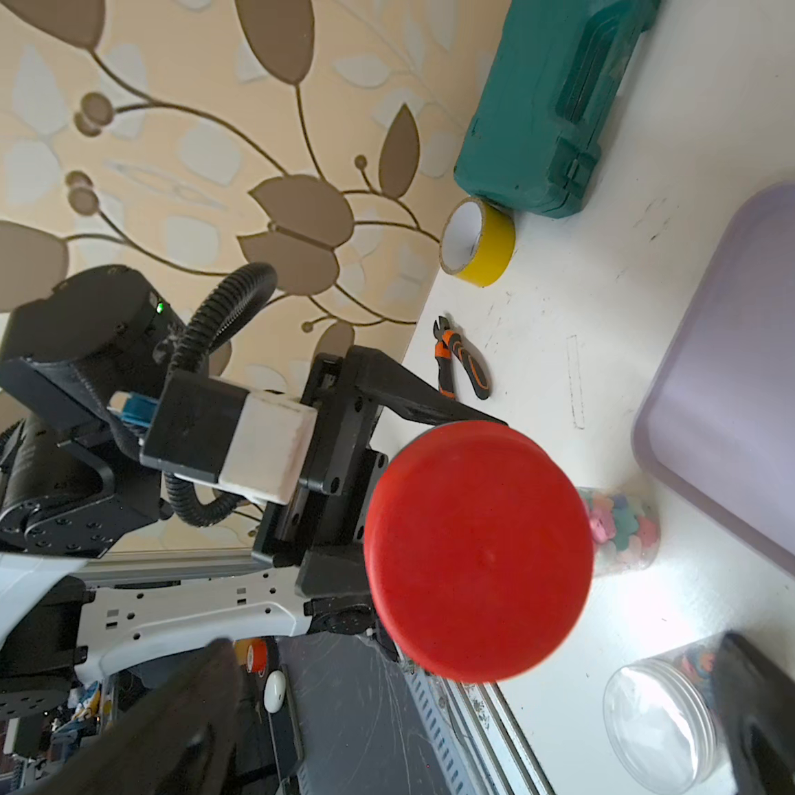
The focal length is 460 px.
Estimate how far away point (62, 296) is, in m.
0.23
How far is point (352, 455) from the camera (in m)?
0.24
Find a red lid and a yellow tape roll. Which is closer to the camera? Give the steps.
Red lid: pixel (477, 528), depth ≈ 12.0 cm
Yellow tape roll: pixel (477, 242), depth ≈ 52.3 cm
Comparison: 12.0 < 52.3
Closer to the camera: red lid
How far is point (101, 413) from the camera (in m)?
0.23
